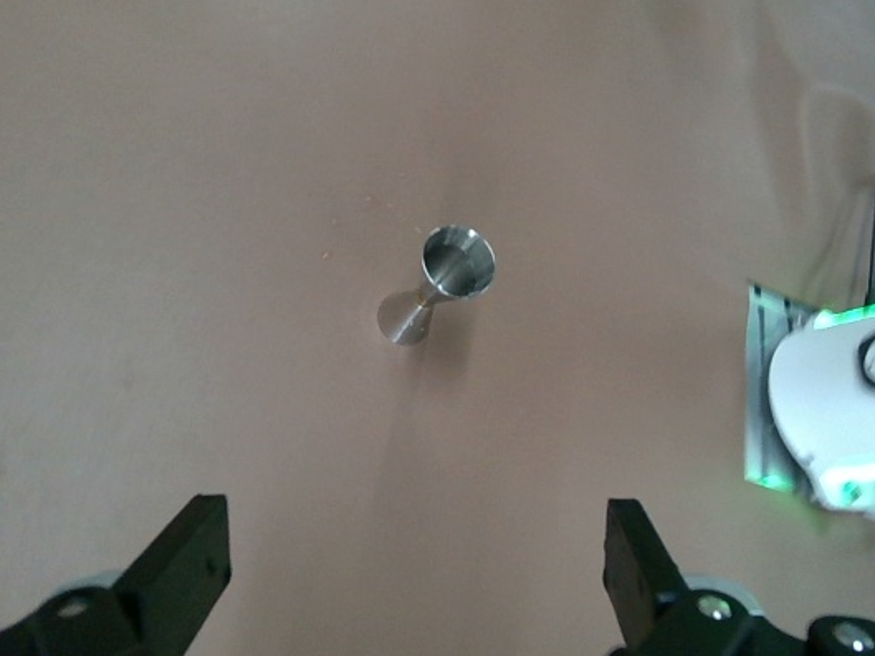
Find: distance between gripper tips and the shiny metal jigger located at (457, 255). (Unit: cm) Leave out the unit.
27.6
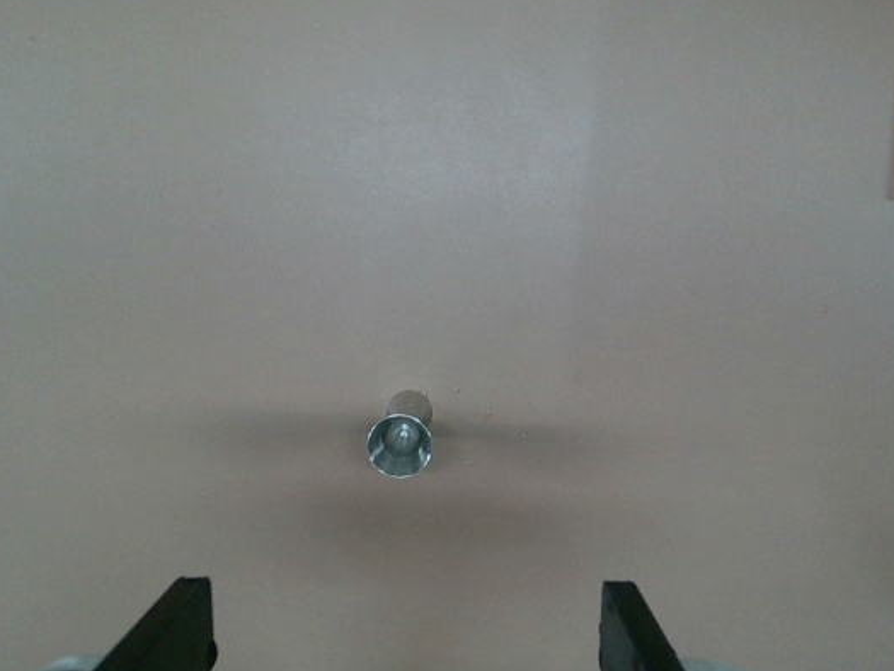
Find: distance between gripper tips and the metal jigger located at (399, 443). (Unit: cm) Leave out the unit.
33.6
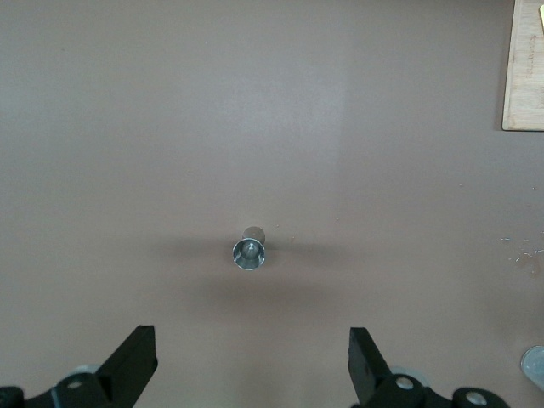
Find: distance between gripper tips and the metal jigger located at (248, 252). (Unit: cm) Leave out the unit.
33.4
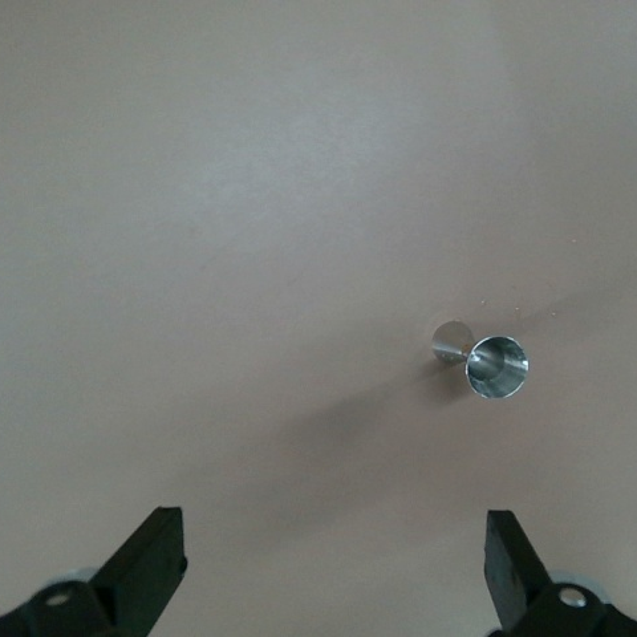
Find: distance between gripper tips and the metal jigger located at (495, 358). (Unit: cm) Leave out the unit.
25.9
